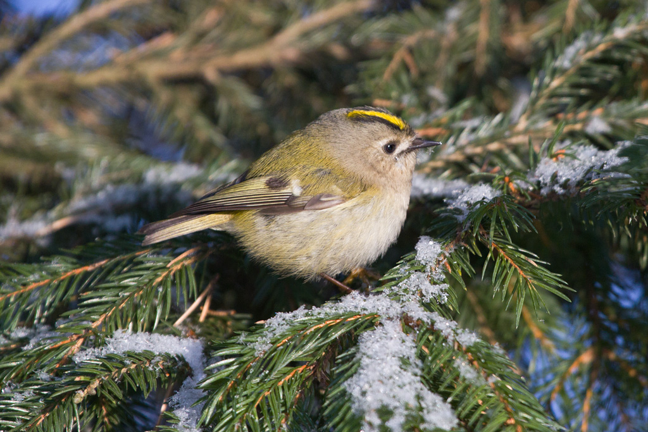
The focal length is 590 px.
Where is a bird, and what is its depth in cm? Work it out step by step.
Pixel: (316, 197)
Endpoints: (142, 243), (440, 142)
Size in pixels = √((440 - 142)² + (243 - 142)²) = 315 px
Actual size ≈ 8.5 cm
Depth = focal length · actual size / size in pixels = 590 · 8.5 / 315 = 15.9 cm
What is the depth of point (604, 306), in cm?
14.7
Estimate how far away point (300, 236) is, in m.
0.154
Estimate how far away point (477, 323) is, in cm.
15.1
